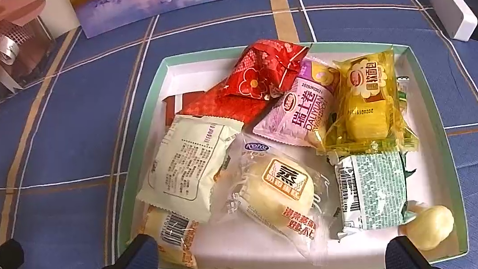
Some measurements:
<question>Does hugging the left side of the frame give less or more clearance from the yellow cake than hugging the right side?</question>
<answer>more</answer>
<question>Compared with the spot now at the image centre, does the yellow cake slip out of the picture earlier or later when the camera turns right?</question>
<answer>later</answer>
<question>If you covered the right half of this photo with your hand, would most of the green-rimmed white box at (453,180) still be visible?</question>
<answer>no</answer>
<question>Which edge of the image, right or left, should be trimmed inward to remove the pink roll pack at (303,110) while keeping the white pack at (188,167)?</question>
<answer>right</answer>
